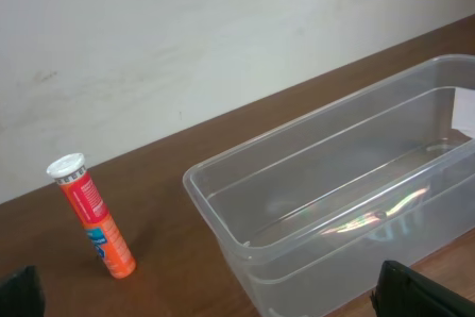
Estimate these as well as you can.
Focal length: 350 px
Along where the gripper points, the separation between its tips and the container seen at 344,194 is 24.5 cm.
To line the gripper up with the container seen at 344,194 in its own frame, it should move 14.2 cm to the right and 12.4 cm down.
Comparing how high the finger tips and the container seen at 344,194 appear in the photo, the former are lower.
